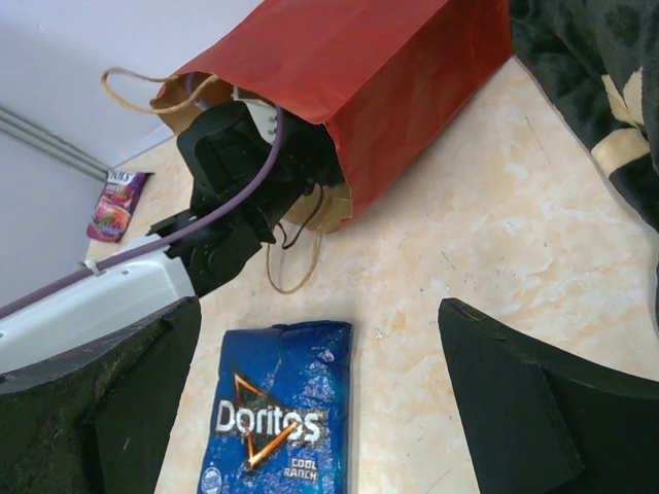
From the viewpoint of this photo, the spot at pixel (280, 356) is 16.4 in away.
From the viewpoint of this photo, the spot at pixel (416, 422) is 14.1 in away.
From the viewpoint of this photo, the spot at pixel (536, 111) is 15.7 in away.
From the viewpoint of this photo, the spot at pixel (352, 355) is 16.3 in away.
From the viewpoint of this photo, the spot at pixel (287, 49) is 13.6 in away.
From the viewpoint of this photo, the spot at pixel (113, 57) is 26.7 in away.
